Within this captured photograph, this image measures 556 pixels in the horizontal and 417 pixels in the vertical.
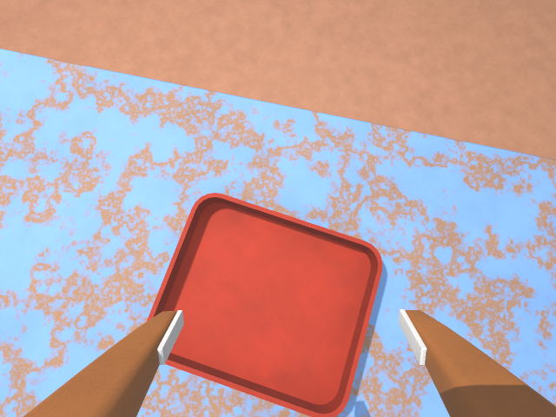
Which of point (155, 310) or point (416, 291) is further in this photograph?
point (416, 291)

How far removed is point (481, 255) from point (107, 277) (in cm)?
45.1

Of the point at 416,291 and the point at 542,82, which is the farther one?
the point at 542,82

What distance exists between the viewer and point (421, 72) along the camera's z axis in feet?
4.940

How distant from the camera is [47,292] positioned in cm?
41.2

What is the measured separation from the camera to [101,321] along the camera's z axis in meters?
0.406

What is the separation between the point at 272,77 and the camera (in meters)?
1.485

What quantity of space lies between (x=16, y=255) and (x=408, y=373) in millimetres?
478

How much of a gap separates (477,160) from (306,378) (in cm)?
34.6

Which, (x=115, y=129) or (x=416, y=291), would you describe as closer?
(x=416, y=291)

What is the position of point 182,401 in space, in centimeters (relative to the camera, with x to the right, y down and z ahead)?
(-10.5, 21.3, 39.0)

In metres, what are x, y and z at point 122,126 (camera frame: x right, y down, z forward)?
(-0.203, -0.107, 0.460)

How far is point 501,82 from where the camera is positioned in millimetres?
1503

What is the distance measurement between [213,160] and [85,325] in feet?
0.800

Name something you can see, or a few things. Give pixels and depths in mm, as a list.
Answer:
- tray (269, 304): 412 mm

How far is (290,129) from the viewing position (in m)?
0.465

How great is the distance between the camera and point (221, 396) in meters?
0.391

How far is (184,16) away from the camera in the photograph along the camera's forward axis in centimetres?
154.3
